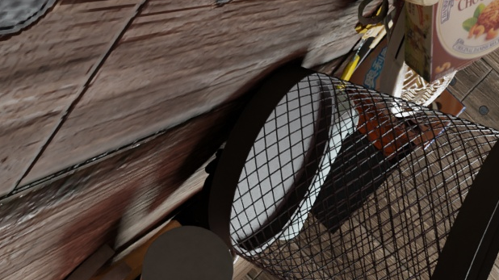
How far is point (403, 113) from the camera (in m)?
1.036
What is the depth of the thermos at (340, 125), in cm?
87.6
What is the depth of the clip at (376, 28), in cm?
83.0
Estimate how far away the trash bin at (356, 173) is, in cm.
108.5
